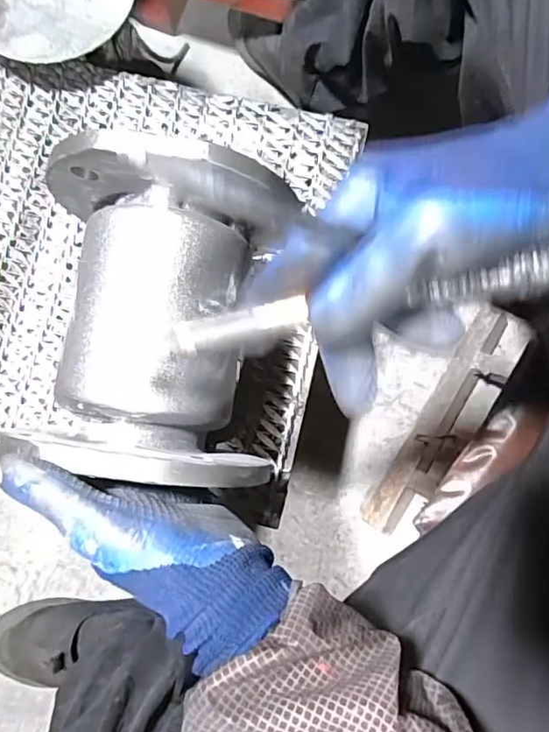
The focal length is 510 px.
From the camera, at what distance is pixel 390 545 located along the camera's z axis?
637mm

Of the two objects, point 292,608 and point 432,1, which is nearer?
point 292,608

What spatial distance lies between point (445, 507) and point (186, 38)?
71.7cm

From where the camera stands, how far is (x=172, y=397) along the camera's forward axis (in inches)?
12.05

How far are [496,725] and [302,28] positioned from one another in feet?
1.945

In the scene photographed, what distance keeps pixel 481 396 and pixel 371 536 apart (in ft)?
0.732

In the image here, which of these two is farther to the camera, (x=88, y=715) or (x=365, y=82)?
(x=365, y=82)

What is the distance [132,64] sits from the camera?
23.53 inches

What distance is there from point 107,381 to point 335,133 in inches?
13.39

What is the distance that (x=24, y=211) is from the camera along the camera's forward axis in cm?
48.5

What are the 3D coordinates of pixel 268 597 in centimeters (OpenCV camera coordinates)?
(-0.3, 11.0, 24.8)

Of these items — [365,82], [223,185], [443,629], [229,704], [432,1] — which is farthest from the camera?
[365,82]

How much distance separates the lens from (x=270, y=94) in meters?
0.719

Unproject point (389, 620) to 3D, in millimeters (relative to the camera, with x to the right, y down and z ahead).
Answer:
(71, 157, 322)

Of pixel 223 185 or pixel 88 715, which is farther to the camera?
pixel 88 715

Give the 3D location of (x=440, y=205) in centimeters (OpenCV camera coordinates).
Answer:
(6.3, -6.1, 19.0)

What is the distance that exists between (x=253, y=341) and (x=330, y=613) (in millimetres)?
135

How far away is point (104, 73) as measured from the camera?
0.498m

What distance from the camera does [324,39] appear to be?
51.2 centimetres

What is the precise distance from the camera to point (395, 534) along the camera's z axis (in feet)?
2.092

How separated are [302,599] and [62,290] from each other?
363 millimetres

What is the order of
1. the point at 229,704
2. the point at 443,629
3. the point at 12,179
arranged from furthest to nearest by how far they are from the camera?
1. the point at 12,179
2. the point at 443,629
3. the point at 229,704

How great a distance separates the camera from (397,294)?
0.679 feet
